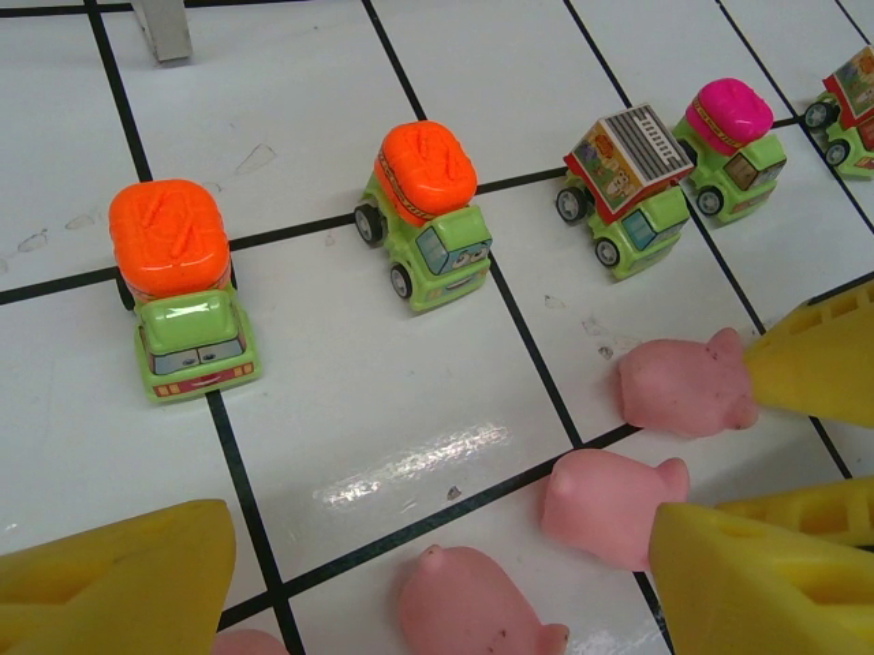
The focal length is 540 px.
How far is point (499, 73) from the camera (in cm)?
22.6
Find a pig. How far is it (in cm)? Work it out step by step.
Location: (683, 389)
Opposite edges: (674, 340), (693, 437)
Size in pixels = sqrt((693 - 674)^2 + (437 - 340)^2) = 99 px
Real size ≈ 3.1 cm
Depth = focal length * real size / size in pixels = 540 * 3.1 / 99 = 16.9 cm
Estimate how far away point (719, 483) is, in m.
0.185
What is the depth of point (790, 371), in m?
0.181
